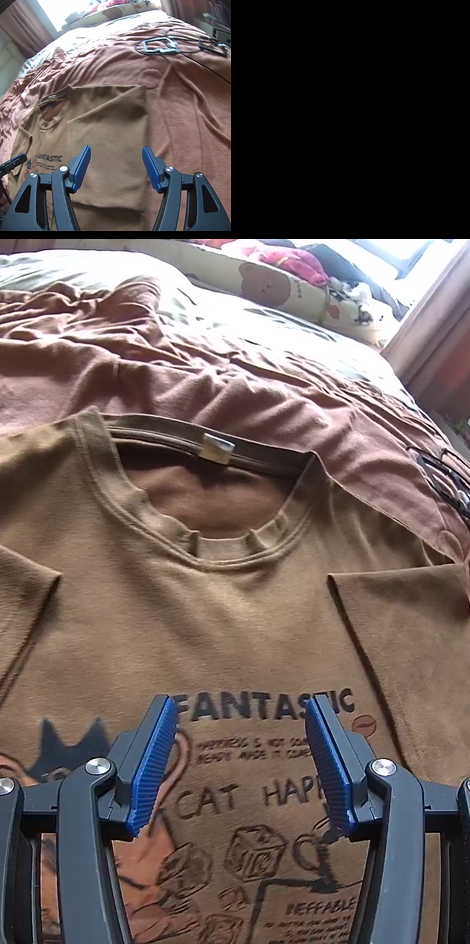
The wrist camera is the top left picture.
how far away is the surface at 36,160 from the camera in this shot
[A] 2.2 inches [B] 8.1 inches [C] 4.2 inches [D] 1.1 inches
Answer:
[B]
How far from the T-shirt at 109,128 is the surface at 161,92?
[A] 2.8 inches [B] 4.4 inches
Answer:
[B]
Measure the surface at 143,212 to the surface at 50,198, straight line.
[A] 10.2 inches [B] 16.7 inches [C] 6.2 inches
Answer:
[C]
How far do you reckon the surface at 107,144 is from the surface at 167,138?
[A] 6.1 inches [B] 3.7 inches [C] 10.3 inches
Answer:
[B]
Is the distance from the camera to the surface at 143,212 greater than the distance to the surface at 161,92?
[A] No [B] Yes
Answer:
[A]
